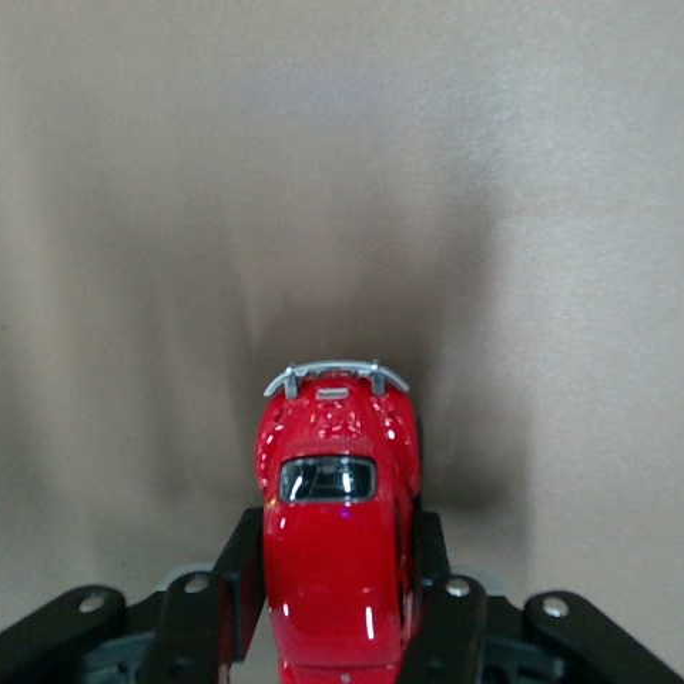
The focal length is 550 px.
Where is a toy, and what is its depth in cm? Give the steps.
Location: (338, 435)
Edge pixels: (264, 522), (412, 522)
Size in pixels = 412 - 264 = 148 px
True size ~ 3.9 cm
Depth = focal length * true size / size in pixels = 550 * 3.9 / 148 = 14.5 cm
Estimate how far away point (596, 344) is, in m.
0.156
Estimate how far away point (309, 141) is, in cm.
15.0
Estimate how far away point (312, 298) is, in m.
0.159
